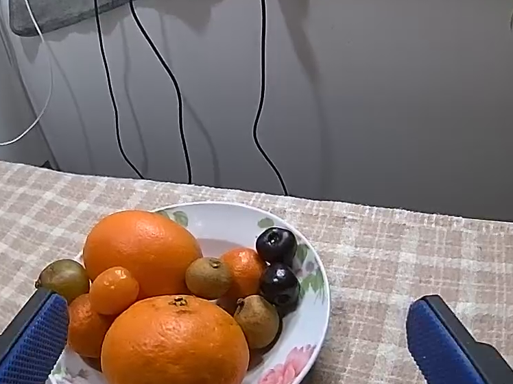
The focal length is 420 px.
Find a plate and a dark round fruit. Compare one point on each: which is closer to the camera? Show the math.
Plate: at (222, 225), depth ≈ 30.1 cm
Dark round fruit: at (279, 287), depth ≈ 23.1 cm
Compare the depths: 23.1 < 30.1
Closer: dark round fruit
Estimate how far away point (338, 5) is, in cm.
40.6
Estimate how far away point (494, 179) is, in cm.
45.0
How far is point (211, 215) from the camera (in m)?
0.306
